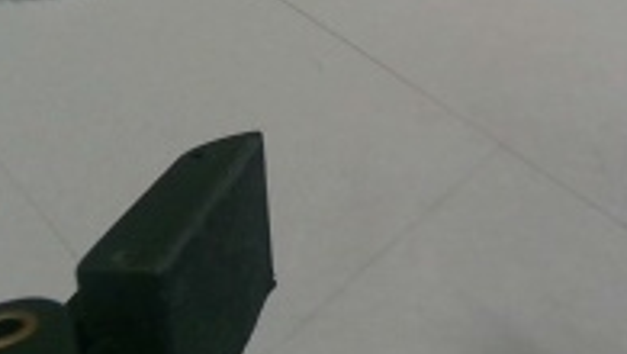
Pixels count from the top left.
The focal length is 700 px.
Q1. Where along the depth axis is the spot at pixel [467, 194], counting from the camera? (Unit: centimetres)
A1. It's roughly 16.8 centimetres from the lens.

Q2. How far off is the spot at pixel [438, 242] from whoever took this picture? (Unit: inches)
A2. Around 6.4 inches.

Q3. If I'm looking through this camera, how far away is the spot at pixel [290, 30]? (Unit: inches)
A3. Close to 8.4 inches.

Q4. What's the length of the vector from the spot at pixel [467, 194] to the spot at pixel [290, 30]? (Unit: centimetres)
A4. I get 8.1 centimetres.

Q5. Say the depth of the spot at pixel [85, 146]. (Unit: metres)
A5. 0.199 metres from the camera.

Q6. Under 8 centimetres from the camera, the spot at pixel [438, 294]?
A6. no

